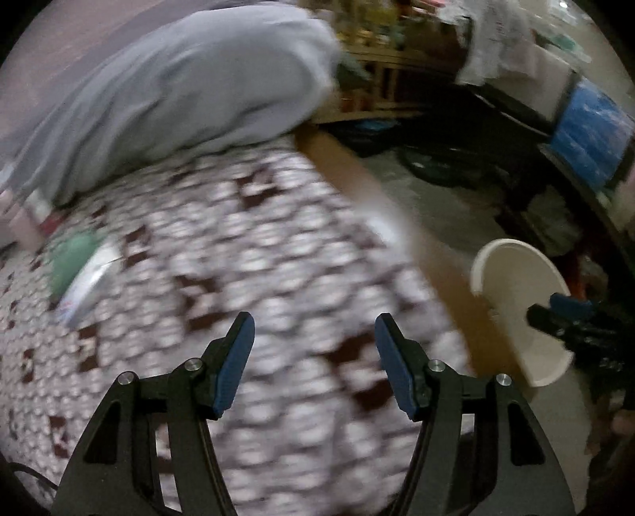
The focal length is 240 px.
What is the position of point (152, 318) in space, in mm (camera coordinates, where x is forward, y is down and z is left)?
(193, 56, 154)

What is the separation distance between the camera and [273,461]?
117 mm

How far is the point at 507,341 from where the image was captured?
0.16 metres

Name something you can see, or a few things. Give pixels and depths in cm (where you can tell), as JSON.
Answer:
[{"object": "blue box", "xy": [591, 135]}, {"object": "grey blanket", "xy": [179, 91], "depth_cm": 20.8}, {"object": "white bin", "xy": [520, 286], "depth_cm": 37.8}, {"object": "patterned bedspread", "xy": [258, 258], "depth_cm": 21.1}]

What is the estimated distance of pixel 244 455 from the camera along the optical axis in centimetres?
12.0

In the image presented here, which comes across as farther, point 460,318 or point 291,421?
point 460,318

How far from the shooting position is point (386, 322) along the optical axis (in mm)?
106

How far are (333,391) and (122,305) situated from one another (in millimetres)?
235

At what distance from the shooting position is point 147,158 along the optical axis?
309 mm

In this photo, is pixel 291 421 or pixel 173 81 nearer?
pixel 291 421

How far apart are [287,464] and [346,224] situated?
0.20 metres

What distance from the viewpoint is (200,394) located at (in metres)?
0.06

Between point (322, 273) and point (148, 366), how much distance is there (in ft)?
0.58

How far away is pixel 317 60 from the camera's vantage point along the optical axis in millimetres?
252

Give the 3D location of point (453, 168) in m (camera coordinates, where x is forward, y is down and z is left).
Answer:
(1.003, -0.445, -0.689)

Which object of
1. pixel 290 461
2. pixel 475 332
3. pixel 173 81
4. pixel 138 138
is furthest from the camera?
pixel 138 138

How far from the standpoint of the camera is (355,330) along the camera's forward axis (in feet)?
0.57

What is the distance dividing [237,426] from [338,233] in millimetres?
182
